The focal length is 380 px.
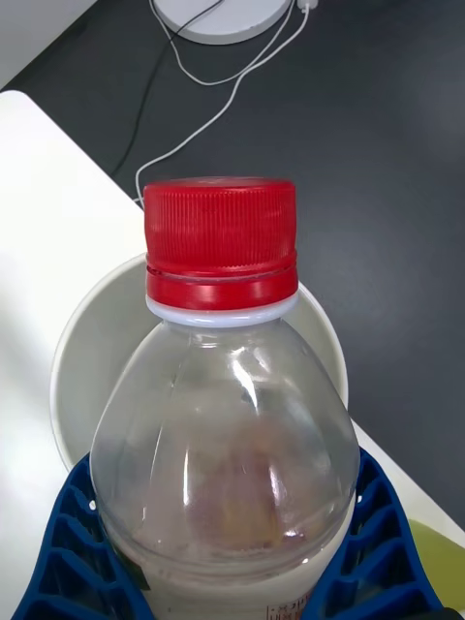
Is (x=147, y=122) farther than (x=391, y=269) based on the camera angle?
Yes

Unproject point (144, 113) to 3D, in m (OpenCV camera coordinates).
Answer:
(-0.321, -0.764, 1.449)

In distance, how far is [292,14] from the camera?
4.854 feet

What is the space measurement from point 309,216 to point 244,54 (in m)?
0.722

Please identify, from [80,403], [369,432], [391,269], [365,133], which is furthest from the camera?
[365,133]

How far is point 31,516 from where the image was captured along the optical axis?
0.485 m

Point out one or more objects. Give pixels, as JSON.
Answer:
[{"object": "red cap", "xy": [220, 241]}]

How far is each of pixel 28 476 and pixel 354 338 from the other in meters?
1.001

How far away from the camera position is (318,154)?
1.358 m

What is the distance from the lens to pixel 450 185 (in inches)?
51.13

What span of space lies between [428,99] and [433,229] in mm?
504

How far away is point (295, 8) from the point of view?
1485 millimetres

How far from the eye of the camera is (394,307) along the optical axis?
4.059ft

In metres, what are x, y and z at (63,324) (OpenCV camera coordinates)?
(-0.231, 0.016, 0.532)

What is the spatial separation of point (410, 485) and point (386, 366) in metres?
0.806

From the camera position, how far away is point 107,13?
1.571 metres

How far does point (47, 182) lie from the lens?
22.60 inches

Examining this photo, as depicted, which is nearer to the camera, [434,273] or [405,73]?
[434,273]
